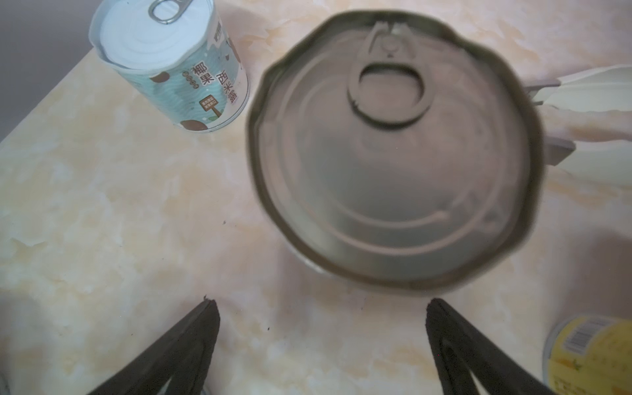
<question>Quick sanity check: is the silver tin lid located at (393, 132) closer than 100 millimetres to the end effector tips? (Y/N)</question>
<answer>Y</answer>
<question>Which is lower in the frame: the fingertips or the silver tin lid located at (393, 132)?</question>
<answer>the fingertips</answer>
